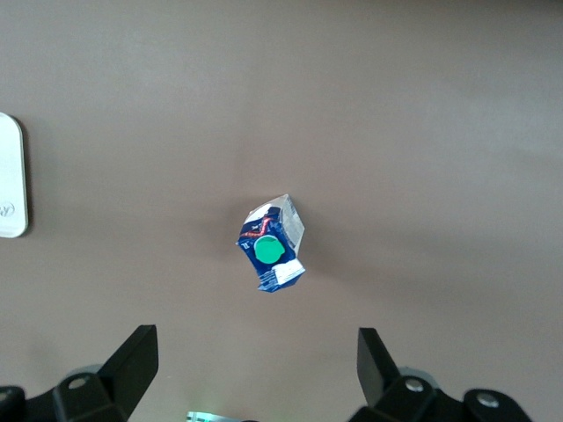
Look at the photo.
Q: How far off is the spot at (315, 118) from whoever took this picture?
A: Approx. 553 millimeters
Q: In three-dimensional space, how far apart are the spot at (433, 289) and the spot at (98, 221)?
A: Approx. 616 millimeters
Q: Give me the direct distance from the spot at (164, 349) to the spot at (515, 311).
A: Approx. 663 millimeters
Q: What is the distance between the spot at (315, 118) and the spot at (501, 219), measured point to point?
A: Approx. 361 millimeters
Q: How far off is the spot at (433, 289) from whoever took this picture?
A: Approx. 610 millimeters
Q: Find which of the spot at (164, 349) and the spot at (449, 407) lies farther from the camera.
A: The spot at (164, 349)
Q: I'd like the distance from the camera to the spot at (515, 311).
A: Approx. 611 millimeters
